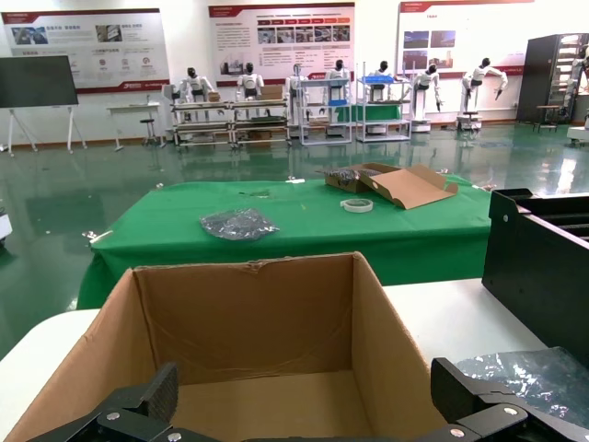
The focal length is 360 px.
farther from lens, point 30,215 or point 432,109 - Point 432,109.
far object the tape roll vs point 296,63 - Point 296,63.
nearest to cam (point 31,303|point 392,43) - Point 31,303.
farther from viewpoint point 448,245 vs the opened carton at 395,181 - The opened carton at 395,181.
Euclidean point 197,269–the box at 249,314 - 0.08 m.
